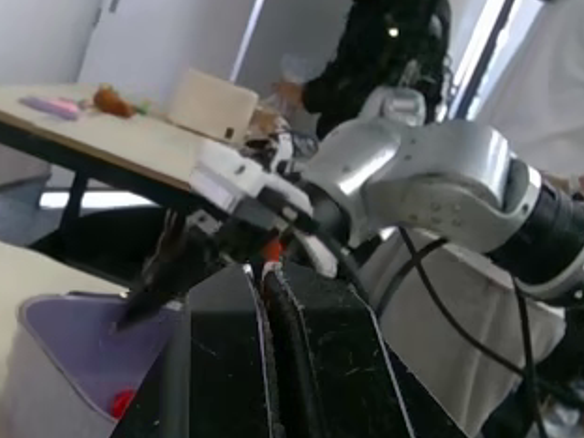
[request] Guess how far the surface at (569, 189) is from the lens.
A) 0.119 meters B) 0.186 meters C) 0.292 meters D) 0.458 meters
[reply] D
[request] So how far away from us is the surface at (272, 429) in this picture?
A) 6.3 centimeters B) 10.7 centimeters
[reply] A
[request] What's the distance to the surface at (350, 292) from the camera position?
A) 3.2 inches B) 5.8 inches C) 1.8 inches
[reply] A
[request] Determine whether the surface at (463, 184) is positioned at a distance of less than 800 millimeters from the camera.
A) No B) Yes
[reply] B
